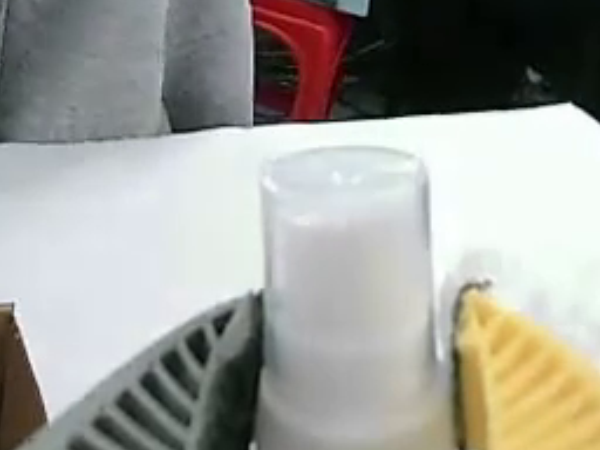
From the viewpoint of this photo, pixel (120, 427) is 10.0 centimetres away.
Seen from the camera, pixel (144, 244) lies at a depth of 49.3 centimetres.
The estimated depth of pixel (191, 399) from the camera is 10.6 centimetres.
Pixel (209, 275) has a depth from the camera of 48.3 centimetres.
Pixel (392, 59) is at a depth of 215.7 centimetres.
The camera is separated from pixel (352, 322) by 11.4 centimetres.
Relative to the camera, pixel (52, 277) sits at a depth of 46.0 centimetres.
distance from pixel (144, 244) to pixel (352, 322) is roughly 38.7 centimetres
